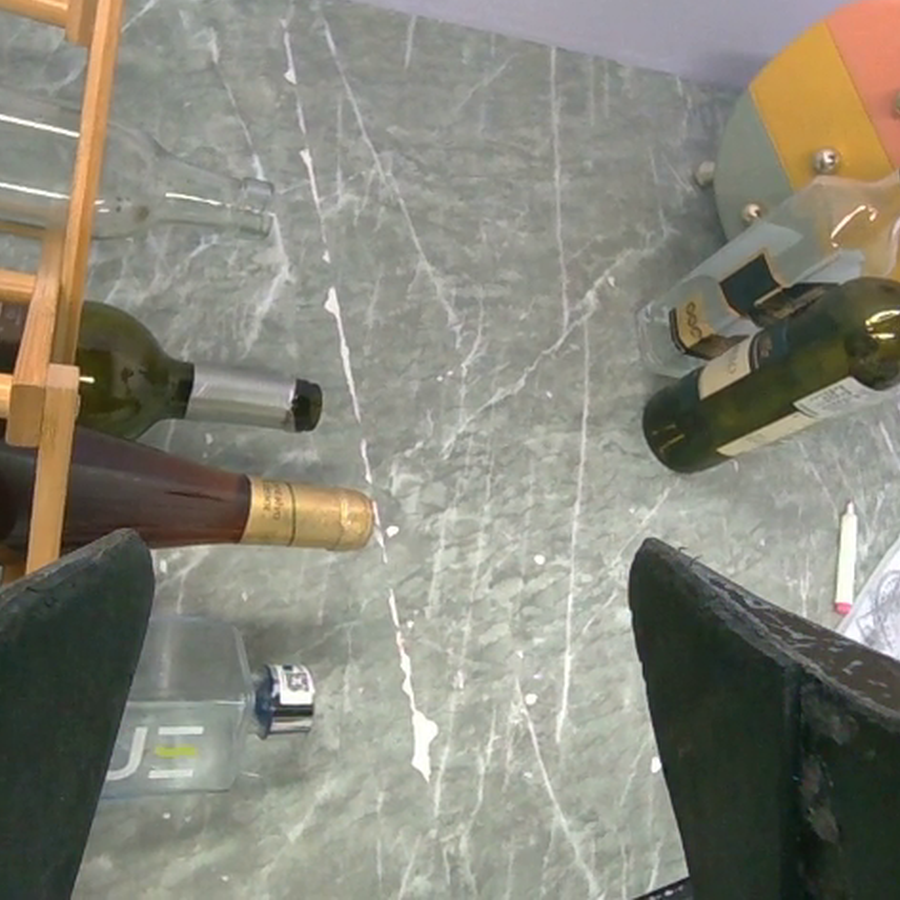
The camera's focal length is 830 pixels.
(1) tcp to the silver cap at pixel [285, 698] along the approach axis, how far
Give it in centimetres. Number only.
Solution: 6.9
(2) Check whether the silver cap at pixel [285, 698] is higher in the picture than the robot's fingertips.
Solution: no
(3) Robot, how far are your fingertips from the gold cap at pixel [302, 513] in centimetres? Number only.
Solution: 21.3
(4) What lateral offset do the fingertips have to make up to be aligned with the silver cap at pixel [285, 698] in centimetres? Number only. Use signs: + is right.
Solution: -5.7
